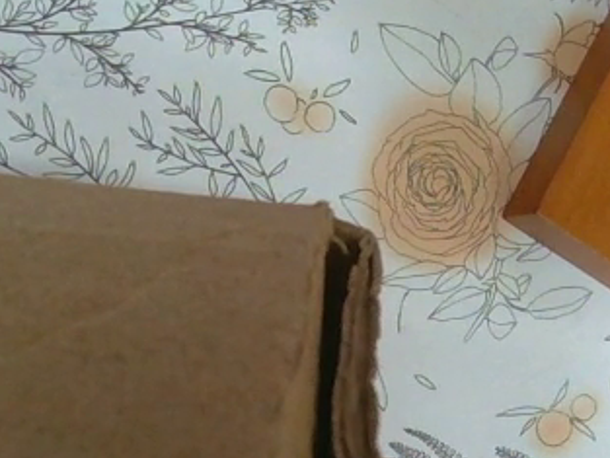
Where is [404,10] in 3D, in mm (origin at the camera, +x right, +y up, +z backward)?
(26, 57, -210)

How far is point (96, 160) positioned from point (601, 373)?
0.503ft

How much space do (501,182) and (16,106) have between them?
0.420 feet

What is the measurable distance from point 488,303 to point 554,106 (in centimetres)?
5.8

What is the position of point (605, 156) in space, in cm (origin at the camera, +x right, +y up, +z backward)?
(7.8, 1.8, -20.3)

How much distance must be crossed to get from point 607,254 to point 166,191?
11.6 cm

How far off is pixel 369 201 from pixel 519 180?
4.5cm

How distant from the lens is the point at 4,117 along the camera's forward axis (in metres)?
0.183

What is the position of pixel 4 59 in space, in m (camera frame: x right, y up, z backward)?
(-0.071, 0.040, -0.184)

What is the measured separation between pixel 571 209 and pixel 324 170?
6.5 cm

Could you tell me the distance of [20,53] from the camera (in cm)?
18.5

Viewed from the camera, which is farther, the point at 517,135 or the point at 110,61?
the point at 517,135

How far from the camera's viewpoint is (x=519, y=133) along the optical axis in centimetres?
21.7

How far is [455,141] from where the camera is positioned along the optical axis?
0.696ft

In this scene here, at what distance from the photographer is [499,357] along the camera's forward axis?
21.3cm

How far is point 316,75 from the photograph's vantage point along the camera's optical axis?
203mm

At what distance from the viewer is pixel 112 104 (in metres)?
0.190

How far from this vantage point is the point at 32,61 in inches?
7.31

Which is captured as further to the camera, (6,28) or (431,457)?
(431,457)

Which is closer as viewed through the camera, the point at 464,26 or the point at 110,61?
the point at 110,61

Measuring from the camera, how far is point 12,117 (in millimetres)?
184
